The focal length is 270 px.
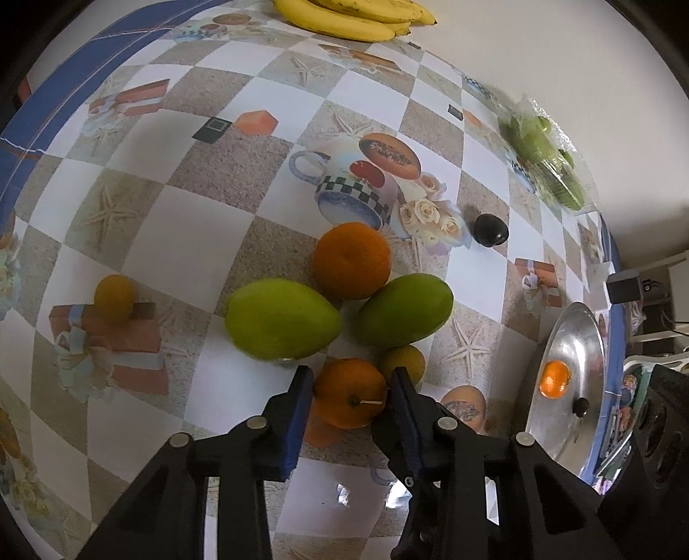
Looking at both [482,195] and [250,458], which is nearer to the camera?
[250,458]

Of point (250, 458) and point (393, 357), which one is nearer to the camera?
point (250, 458)

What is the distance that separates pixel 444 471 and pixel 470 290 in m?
0.150

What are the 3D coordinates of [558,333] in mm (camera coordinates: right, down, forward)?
(229, 33, 222)

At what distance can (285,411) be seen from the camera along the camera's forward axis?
0.283 ft

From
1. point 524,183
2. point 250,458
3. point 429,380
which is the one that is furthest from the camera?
point 524,183

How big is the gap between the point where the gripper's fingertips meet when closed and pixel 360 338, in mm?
21

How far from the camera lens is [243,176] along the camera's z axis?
14.1 cm

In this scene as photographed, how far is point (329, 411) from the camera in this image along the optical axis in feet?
0.388

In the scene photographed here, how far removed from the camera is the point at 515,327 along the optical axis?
0.200 metres

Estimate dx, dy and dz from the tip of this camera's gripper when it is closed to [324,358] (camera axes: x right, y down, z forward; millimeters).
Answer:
(-14, -4, 13)

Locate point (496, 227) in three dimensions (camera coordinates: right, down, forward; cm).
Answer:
(11.5, -6.0, 17.8)

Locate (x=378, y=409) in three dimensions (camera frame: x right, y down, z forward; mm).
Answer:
(14, 51, 121)

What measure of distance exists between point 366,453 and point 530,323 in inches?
7.43

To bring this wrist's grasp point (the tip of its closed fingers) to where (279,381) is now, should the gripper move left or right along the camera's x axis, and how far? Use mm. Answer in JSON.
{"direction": "left", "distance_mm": 37}

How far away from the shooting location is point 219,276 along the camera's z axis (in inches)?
5.13

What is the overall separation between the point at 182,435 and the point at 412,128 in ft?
0.848

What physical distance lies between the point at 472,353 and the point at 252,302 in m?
0.155

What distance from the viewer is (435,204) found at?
0.186 meters

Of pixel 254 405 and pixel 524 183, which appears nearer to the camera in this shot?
pixel 254 405

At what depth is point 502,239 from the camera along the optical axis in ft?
0.598

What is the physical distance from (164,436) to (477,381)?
0.695ft

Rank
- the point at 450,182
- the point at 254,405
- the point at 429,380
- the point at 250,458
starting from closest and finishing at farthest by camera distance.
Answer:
1. the point at 250,458
2. the point at 254,405
3. the point at 429,380
4. the point at 450,182

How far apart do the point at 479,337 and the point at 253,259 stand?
0.542ft

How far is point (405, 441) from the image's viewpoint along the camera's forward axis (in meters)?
0.079

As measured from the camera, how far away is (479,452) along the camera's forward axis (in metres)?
0.062

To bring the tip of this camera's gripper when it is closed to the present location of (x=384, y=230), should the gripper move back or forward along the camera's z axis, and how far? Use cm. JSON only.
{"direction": "forward", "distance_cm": 3.7}
